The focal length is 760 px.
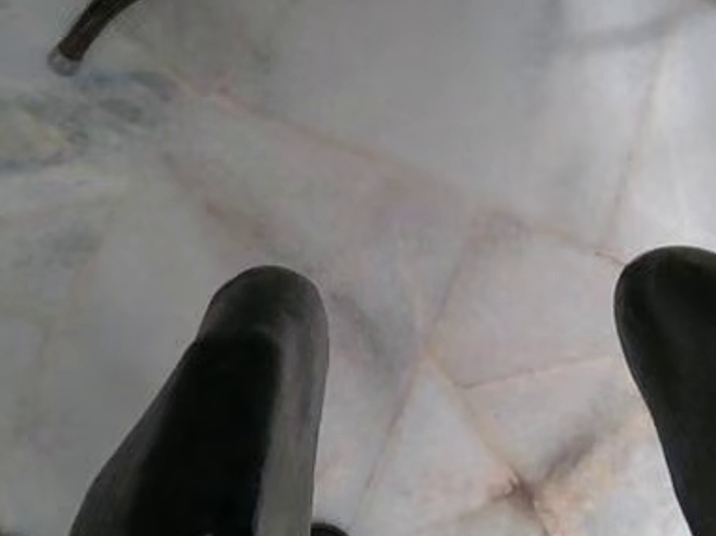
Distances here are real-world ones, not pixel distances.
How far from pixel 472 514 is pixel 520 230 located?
24.5 centimetres

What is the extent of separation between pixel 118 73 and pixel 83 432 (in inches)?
12.74

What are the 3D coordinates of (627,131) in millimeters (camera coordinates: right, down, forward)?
(241, -121, 668)

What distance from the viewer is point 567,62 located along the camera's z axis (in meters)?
0.682

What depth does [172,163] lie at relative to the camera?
2.242 feet

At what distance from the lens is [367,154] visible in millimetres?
675

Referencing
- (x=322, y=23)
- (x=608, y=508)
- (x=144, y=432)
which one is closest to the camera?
(x=144, y=432)

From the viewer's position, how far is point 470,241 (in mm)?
655

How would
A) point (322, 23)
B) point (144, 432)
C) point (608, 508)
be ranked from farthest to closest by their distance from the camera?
1. point (322, 23)
2. point (608, 508)
3. point (144, 432)

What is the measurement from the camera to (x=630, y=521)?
1.965 feet

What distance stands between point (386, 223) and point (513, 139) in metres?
0.137

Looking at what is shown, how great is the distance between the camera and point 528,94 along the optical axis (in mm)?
679

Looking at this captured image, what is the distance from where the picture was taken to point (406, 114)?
0.680 meters

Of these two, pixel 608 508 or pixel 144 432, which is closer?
pixel 144 432

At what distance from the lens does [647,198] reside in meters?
0.656

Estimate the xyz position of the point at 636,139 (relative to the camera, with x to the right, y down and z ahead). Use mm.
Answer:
(249, -114, 667)

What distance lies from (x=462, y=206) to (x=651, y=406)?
578mm

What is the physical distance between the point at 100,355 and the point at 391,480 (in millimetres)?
273

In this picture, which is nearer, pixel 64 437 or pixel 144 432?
pixel 144 432

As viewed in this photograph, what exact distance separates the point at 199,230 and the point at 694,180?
44.0 cm

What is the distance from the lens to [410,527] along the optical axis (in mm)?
610

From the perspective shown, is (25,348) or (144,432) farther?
(25,348)

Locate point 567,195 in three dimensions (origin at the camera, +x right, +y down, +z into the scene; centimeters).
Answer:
(18.5, -6.3, 65.9)
